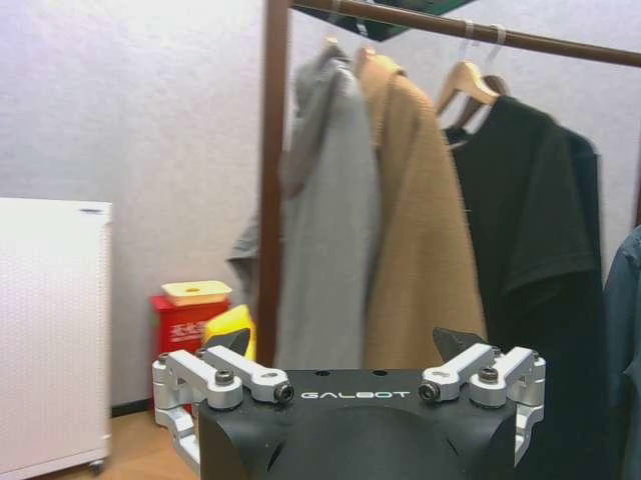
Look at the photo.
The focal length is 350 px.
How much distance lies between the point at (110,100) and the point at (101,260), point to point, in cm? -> 84.2cm
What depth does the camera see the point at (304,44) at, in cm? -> 203.0cm
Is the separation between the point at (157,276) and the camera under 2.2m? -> yes
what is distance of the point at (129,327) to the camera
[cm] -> 141.1cm
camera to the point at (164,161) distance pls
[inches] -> 70.3in
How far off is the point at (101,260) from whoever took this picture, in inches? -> 48.7in
